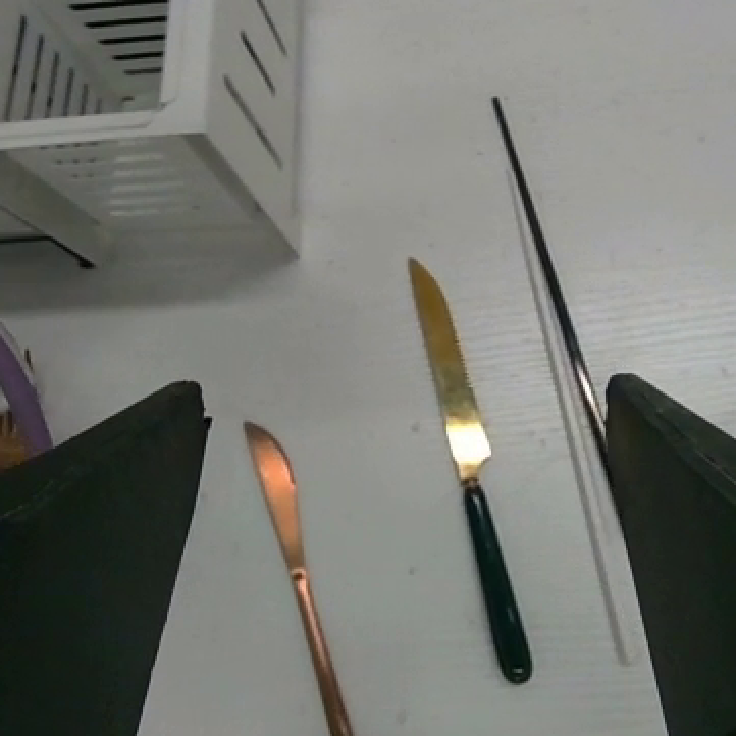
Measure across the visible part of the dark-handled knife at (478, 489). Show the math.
True size ≈ 18.7 cm
Edge pixels: (429, 274), (523, 681)
Size in pixels = √((523 - 429)² + (681 - 274)²) = 418 px
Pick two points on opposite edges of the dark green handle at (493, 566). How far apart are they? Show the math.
True size ≈ 8.4 cm
Edge pixels: (474, 481), (519, 681)
Size in pixels = √((519 - 474)² + (681 - 481)²) = 205 px
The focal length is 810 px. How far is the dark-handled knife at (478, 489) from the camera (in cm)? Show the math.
Depth = focal length × true size / size in pixels = 810 × 18.7 / 418 = 36.2 cm
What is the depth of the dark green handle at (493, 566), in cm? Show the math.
Depth = focal length × true size / size in pixels = 810 × 8.4 / 205 = 33.2 cm
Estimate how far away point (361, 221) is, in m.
0.410
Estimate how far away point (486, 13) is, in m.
0.440
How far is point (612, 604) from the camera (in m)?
0.344
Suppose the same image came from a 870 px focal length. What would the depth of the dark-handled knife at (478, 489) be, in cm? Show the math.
Depth = focal length × true size / size in pixels = 870 × 18.7 / 418 = 38.9 cm
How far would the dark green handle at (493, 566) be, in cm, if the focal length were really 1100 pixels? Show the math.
Depth = focal length × true size / size in pixels = 1100 × 8.4 / 205 = 45.1 cm
